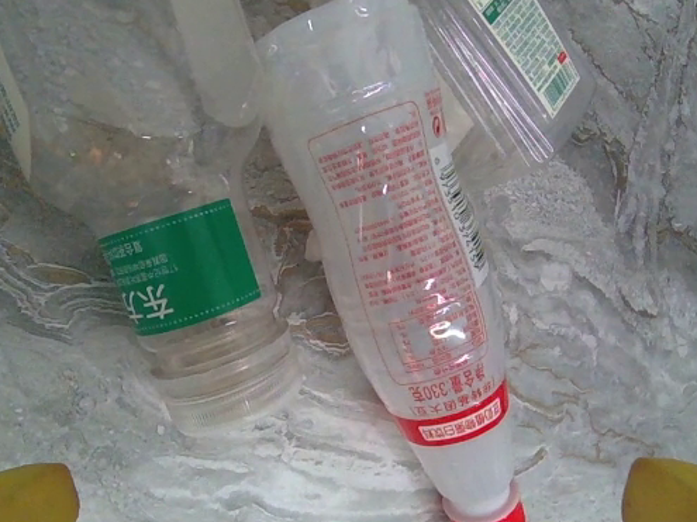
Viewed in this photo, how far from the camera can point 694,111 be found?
37.0 centimetres

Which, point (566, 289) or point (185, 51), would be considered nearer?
point (185, 51)

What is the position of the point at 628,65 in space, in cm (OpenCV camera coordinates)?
(16.6, -11.6, 33.3)

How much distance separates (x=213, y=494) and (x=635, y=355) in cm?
24.9

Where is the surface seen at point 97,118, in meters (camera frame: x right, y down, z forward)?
(-0.054, -0.031, 0.120)

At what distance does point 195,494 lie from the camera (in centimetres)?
17.7

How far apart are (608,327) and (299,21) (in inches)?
9.43

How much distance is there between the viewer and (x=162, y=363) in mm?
143

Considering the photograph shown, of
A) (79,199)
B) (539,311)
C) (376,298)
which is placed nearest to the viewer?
(79,199)

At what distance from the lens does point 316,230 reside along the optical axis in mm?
180

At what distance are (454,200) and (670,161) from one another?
0.250 meters

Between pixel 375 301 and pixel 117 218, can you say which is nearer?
pixel 117 218

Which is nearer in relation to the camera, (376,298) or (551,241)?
(376,298)

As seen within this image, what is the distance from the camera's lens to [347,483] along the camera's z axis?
0.680 ft

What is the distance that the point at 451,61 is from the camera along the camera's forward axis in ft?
0.609

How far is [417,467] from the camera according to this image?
0.226 meters

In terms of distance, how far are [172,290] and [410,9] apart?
0.337 ft

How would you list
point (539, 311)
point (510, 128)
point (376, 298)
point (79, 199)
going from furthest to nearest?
point (539, 311), point (510, 128), point (376, 298), point (79, 199)

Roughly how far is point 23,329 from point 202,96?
8.6cm

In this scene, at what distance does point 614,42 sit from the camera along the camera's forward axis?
32.7cm

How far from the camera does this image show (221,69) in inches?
5.35

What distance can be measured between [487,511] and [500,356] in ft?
0.219

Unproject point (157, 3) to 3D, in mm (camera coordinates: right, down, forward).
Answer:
(-44, -59, 128)
